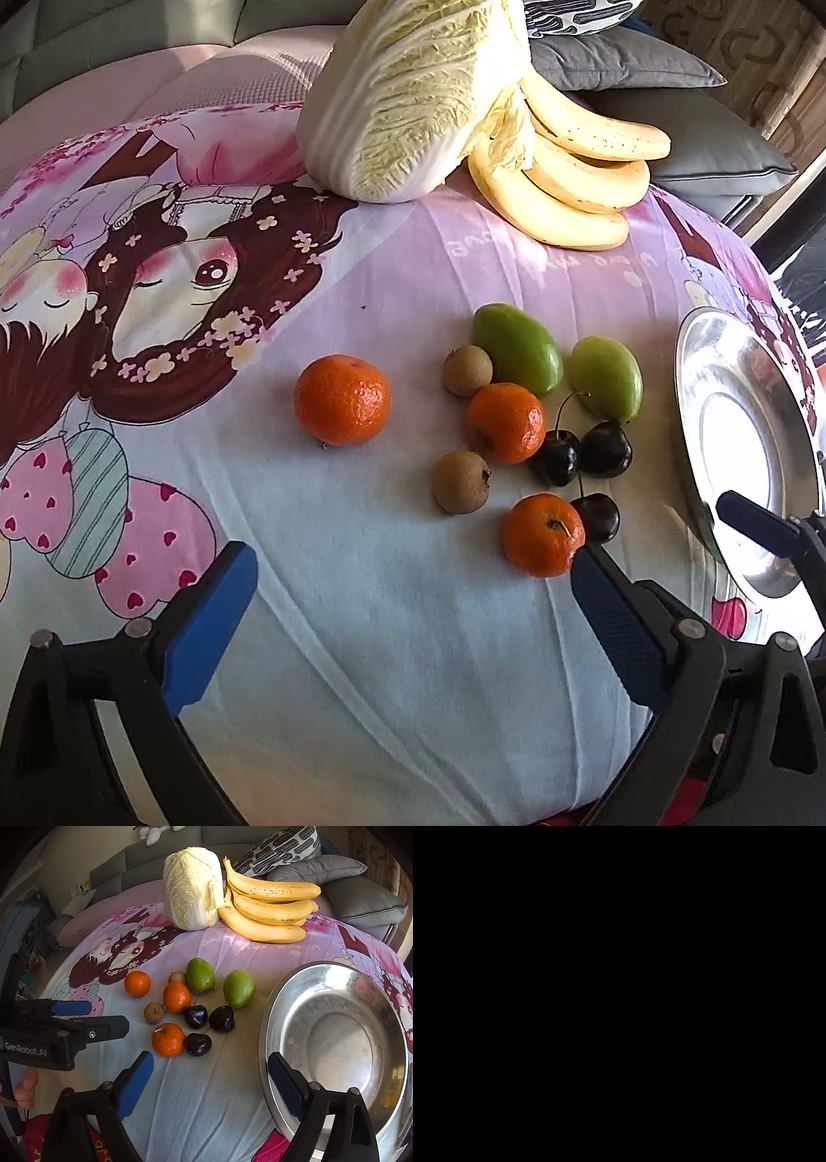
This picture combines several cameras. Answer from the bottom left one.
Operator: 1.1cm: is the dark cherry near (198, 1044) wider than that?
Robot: yes
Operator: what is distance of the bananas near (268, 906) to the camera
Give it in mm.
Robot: 207mm
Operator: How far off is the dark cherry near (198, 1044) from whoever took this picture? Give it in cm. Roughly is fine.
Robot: 15cm
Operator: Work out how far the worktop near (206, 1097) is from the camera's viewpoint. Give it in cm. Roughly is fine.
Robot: 13cm
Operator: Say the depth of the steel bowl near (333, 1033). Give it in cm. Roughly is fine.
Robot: 15cm
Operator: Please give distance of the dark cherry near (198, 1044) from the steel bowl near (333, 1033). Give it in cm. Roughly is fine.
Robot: 16cm
